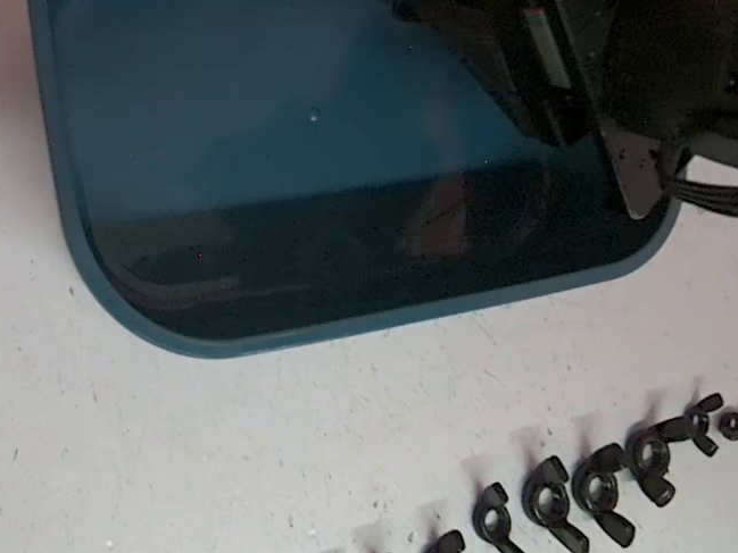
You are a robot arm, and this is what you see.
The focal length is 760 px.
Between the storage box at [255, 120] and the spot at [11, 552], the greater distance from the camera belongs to the storage box at [255, 120].
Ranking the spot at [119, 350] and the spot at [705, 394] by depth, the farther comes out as the spot at [705, 394].
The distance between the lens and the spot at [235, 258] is 300 millimetres.
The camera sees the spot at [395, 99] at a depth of 343 millimetres.
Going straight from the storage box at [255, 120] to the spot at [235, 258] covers 54 millimetres.
